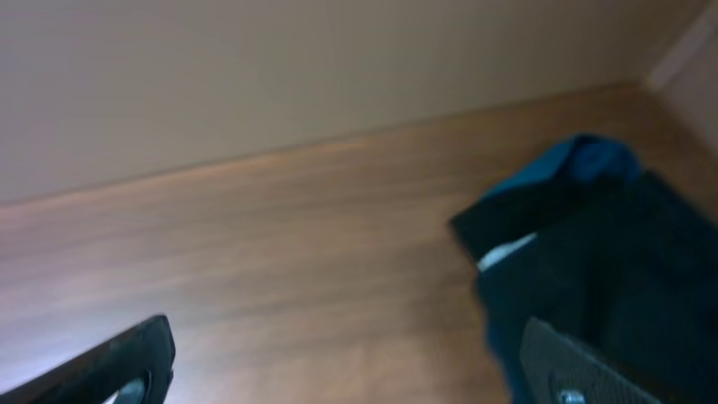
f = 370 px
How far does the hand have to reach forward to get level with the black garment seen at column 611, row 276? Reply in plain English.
Around 20 cm to go.

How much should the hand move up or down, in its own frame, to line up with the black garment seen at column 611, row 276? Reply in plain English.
Shift 13 cm down.

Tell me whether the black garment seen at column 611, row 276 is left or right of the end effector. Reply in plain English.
Right.

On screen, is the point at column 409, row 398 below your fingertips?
Yes.

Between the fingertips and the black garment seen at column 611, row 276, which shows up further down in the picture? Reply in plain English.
The fingertips are further down in the picture.

